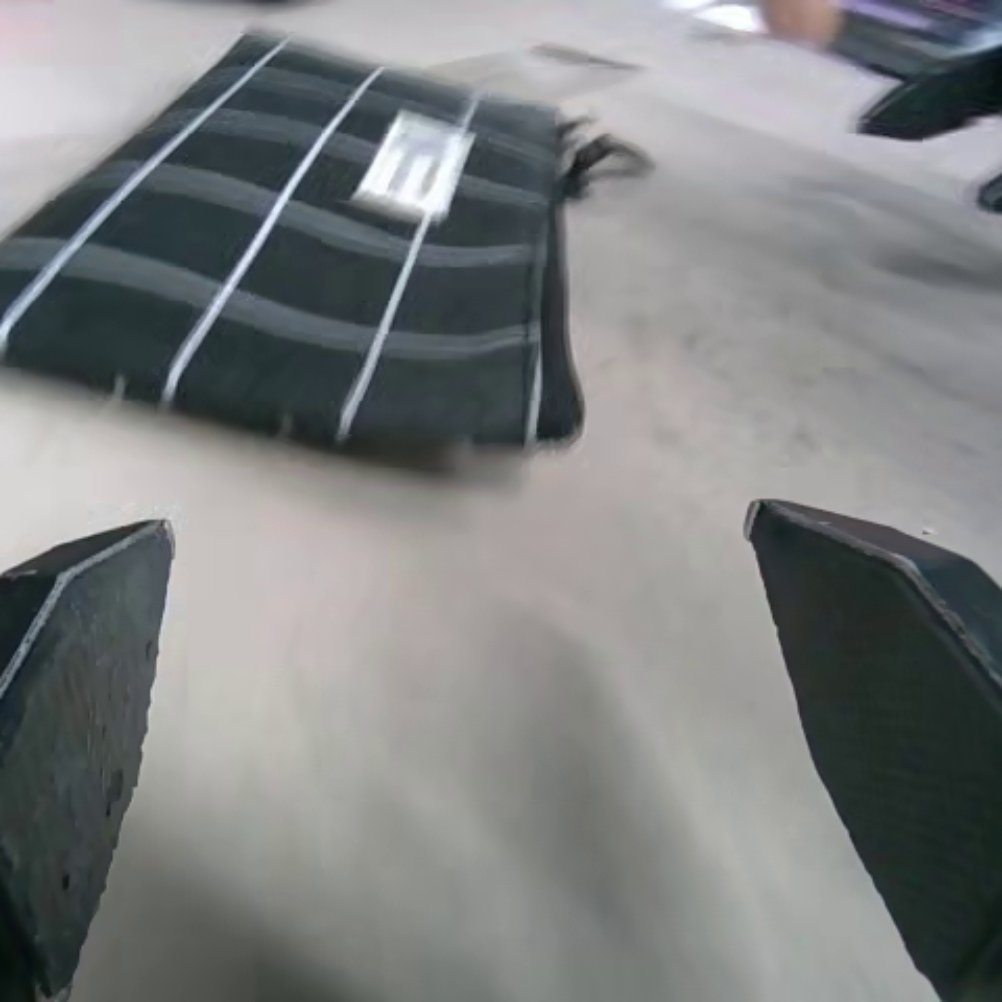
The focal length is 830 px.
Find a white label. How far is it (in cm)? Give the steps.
Location: (414, 176)
Edges: (376, 153), (456, 182)
Apparent size = √((456 − 376)² + (182 − 153)²) = 85 px
Real size ≈ 2.5 cm
Depth = focal length × real size / apparent size = 830 × 2.5 / 85 = 24.4 cm
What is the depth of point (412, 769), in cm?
11.3
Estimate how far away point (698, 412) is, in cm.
19.8
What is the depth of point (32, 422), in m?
0.148
